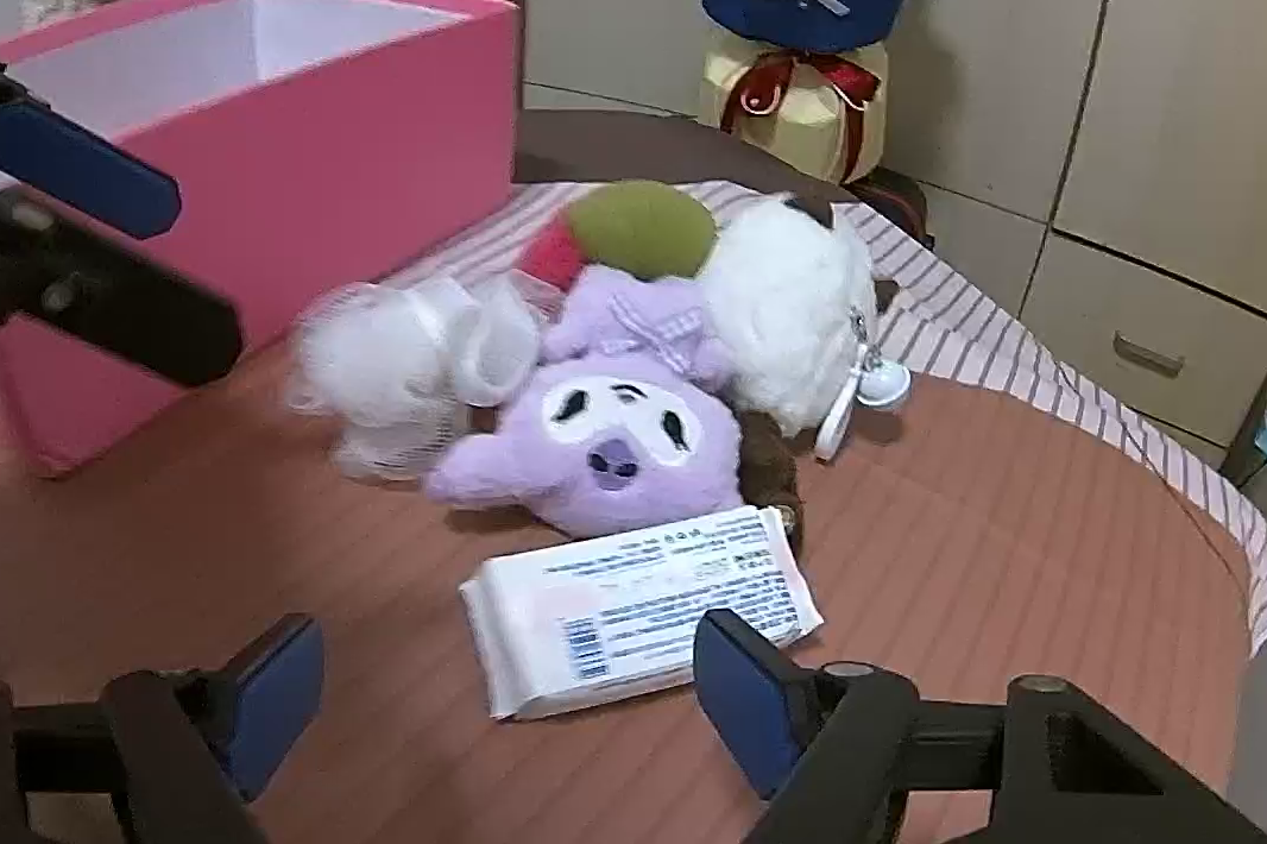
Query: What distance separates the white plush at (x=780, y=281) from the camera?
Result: 29.1 cm
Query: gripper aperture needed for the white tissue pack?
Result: 4.3 cm
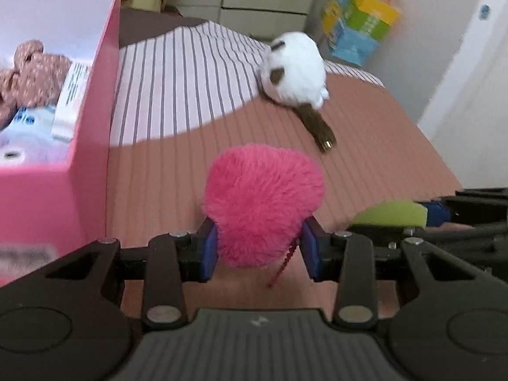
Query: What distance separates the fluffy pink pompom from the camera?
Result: 13.6 cm
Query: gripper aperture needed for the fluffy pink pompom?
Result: 5.1 cm
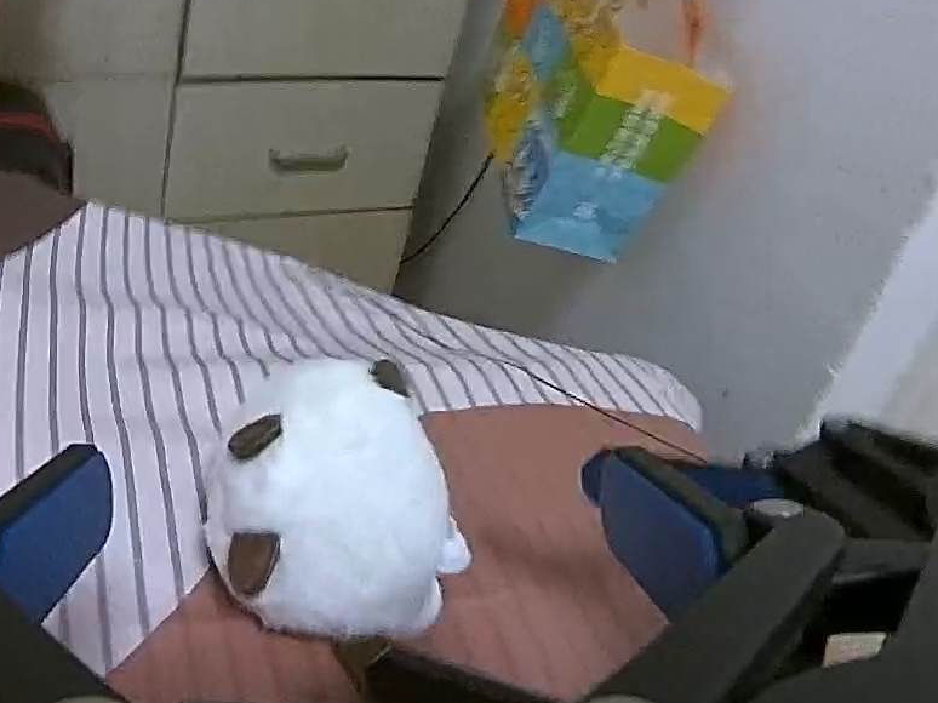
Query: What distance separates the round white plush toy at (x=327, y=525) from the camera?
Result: 23.3 cm
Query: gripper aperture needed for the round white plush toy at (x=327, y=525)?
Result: 7.1 cm
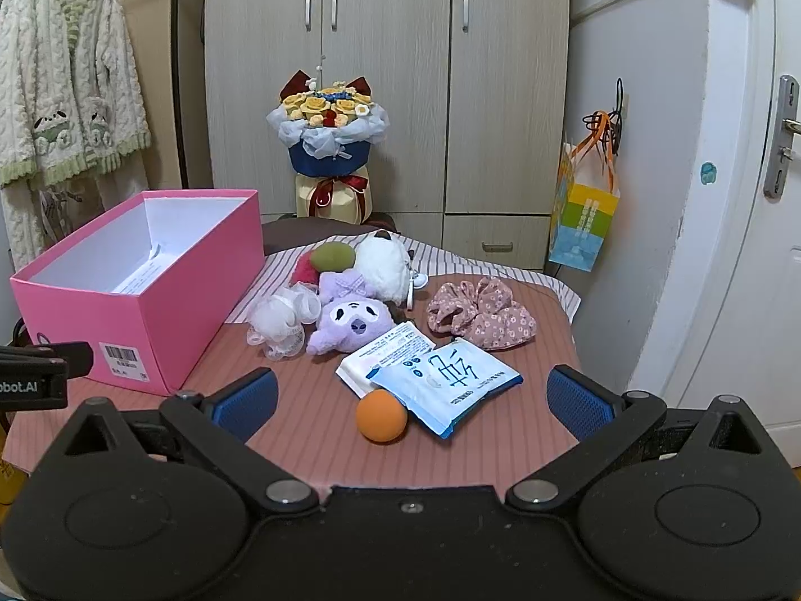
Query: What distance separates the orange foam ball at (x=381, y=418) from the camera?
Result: 30.3 cm
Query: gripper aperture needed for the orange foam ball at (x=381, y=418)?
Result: 4.1 cm
